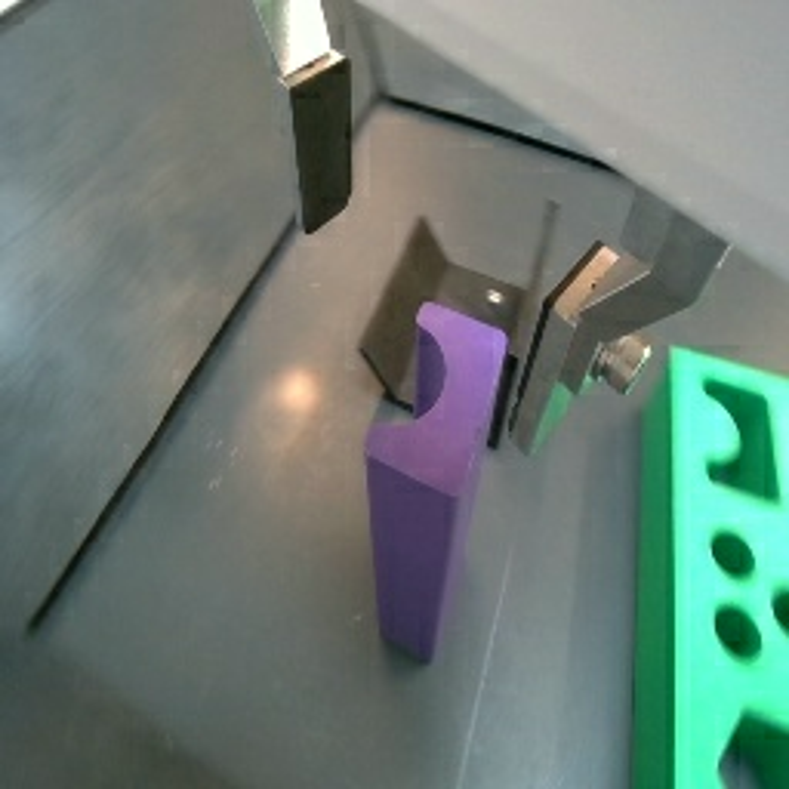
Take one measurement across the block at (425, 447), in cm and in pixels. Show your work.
True size ≈ 15.3 cm
Endpoints: (388, 638), (452, 311)
Apparent size = sqrt((452 - 388)^2 + (638 - 311)^2) = 333 px
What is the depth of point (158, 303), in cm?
35.3
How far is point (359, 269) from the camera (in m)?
0.425
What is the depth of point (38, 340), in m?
0.302
